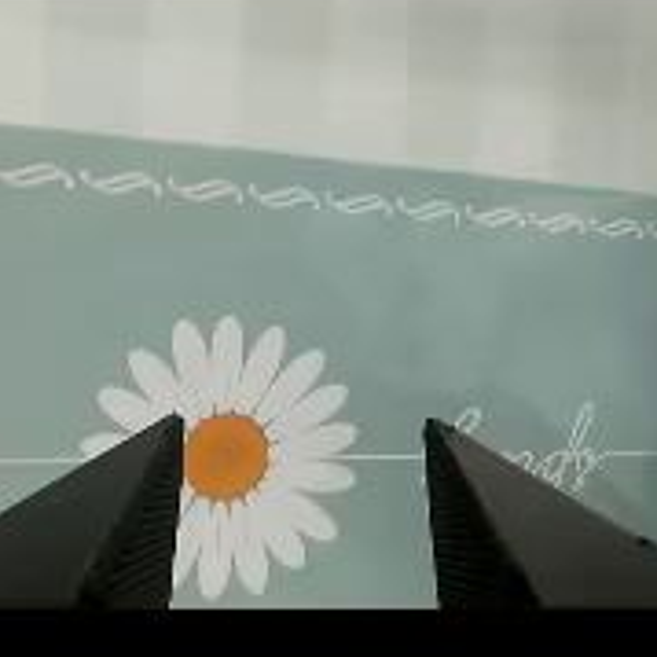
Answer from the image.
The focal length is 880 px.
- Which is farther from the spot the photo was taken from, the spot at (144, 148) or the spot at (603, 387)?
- the spot at (603, 387)
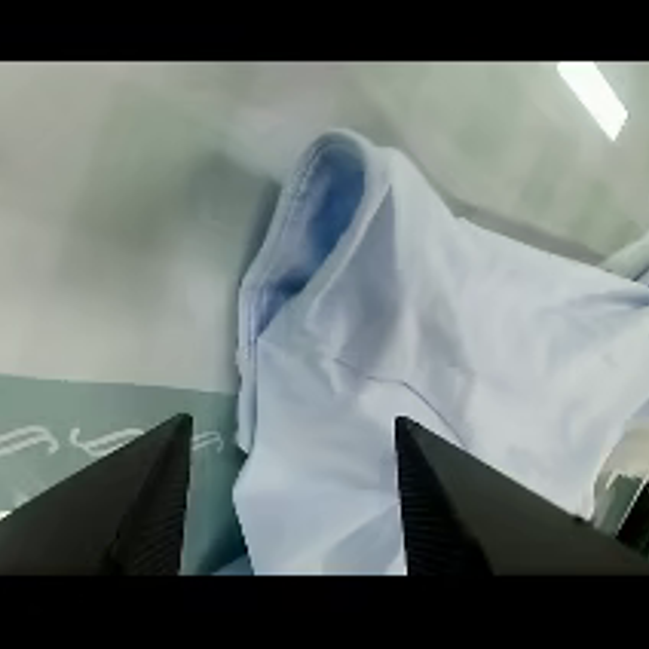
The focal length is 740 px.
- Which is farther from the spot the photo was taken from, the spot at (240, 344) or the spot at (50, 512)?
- the spot at (240, 344)
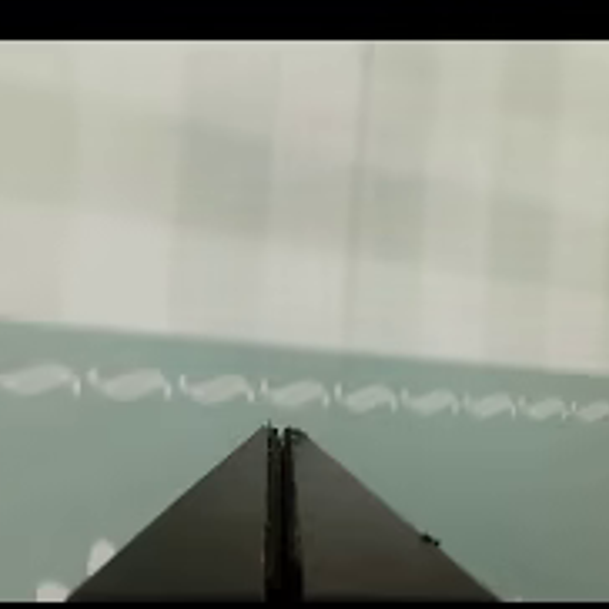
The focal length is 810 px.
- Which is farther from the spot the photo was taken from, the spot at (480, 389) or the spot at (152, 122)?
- the spot at (480, 389)
